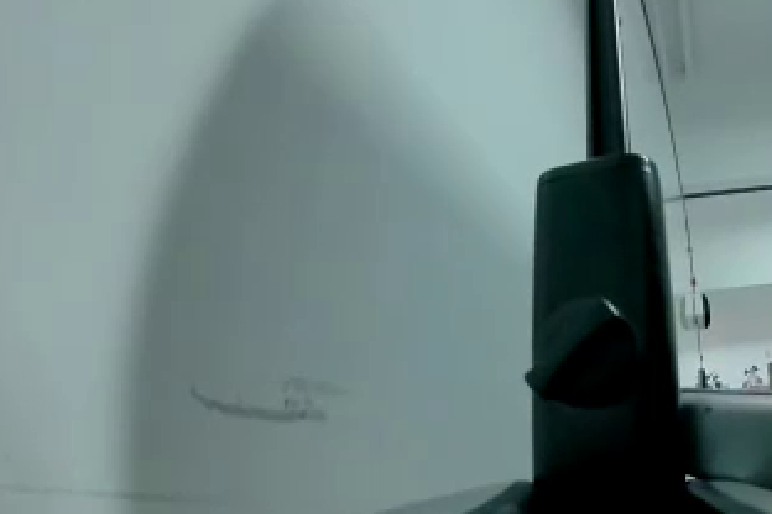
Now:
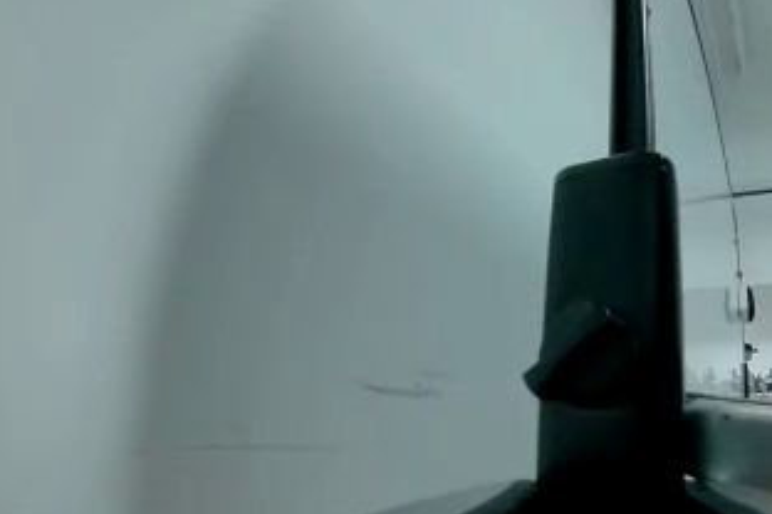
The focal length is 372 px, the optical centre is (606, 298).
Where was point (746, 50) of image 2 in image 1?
[693, 53]
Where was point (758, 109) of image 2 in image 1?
[705, 113]
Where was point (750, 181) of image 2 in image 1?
[700, 183]
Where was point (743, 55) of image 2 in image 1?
[691, 58]
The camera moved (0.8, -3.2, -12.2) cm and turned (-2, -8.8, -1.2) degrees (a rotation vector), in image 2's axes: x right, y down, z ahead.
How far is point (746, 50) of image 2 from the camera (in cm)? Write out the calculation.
In image 1: (693, 53)
Lens distortion: too large to triangulate
Depth ~ 205.6 cm
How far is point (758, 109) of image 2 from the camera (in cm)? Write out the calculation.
In image 1: (705, 113)
Lens distortion: too large to triangulate
Depth ~ 216.3 cm
